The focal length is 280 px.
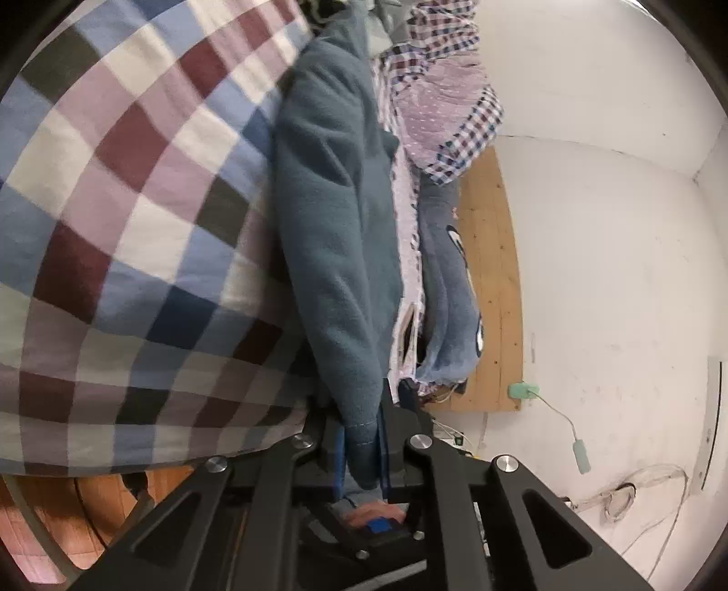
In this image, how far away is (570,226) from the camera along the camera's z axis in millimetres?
1051

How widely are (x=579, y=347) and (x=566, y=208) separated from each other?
717mm

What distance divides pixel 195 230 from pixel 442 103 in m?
0.91

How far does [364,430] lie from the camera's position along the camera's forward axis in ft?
0.30

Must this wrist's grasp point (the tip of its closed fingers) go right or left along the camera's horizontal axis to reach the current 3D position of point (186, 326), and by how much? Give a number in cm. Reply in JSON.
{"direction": "left", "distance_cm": 6.7}

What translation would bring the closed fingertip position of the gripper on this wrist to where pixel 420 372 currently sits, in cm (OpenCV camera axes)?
(16.0, 11.2, 57.2)

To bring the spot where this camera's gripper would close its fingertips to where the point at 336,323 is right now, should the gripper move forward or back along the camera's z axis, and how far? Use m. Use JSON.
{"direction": "back", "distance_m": 0.031}

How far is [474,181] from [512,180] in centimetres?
24.9

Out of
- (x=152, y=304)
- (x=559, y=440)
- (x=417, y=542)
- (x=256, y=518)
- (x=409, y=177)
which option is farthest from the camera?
(x=559, y=440)

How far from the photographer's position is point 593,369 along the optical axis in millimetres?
886

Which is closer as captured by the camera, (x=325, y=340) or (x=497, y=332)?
(x=325, y=340)

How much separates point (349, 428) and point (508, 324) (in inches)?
43.25

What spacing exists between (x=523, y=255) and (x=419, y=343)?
2.552ft

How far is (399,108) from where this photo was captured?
612 mm

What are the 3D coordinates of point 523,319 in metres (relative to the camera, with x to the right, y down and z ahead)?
(0.707, 0.019, 1.048)

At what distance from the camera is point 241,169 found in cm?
10.4

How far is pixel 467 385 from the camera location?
0.99 metres

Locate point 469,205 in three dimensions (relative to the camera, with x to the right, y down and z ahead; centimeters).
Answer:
(52.1, -51.3, 116.7)

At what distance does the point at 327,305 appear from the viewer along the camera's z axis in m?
0.10

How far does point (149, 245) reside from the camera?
0.07 meters

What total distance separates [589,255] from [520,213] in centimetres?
41.7

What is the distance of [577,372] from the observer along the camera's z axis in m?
0.91

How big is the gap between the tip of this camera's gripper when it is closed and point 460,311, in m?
0.67

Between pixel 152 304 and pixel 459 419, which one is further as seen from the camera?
pixel 459 419

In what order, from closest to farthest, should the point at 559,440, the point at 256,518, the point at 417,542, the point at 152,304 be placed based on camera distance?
the point at 256,518, the point at 152,304, the point at 417,542, the point at 559,440

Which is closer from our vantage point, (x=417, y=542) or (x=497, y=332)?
(x=417, y=542)

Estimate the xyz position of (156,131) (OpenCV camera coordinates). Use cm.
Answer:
(-7.3, -6.7, 6.5)
